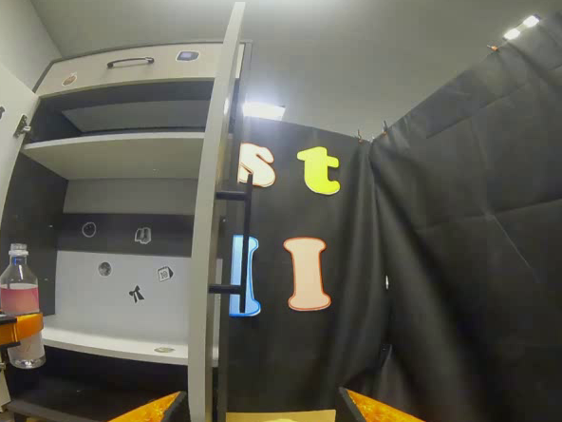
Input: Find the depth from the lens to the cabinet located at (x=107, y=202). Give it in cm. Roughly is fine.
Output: About 77 cm.
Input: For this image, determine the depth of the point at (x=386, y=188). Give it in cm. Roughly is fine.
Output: About 124 cm.
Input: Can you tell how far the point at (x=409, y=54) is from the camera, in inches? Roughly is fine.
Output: About 65 in.
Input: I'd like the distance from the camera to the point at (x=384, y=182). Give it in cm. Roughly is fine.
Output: About 127 cm.
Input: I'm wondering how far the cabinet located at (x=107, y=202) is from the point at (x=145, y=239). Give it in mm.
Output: About 172 mm.
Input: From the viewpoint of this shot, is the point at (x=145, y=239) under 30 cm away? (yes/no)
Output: No.
